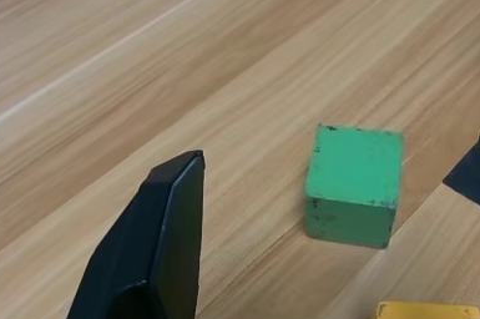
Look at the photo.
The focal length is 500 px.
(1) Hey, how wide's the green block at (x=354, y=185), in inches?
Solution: About 1.6 in across.
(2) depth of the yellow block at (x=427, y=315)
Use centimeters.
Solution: Estimated at 18.3 cm.
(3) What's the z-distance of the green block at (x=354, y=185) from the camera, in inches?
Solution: That's 8.4 in.
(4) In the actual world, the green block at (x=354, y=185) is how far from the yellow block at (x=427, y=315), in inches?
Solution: It comes to 2.3 in.
